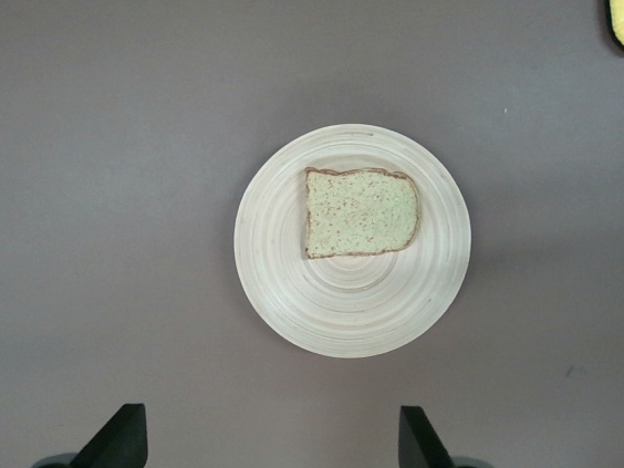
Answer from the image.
The breadth of the plate @ (346, 308) is about 0.303m.
The width across the bread @ (364, 211) works out to 0.145m.
A string stretched from the bread @ (364, 211) to the plate @ (346, 308) would measure 0.135m.
The picture puts the bread @ (364, 211) at a depth of 0.549m.
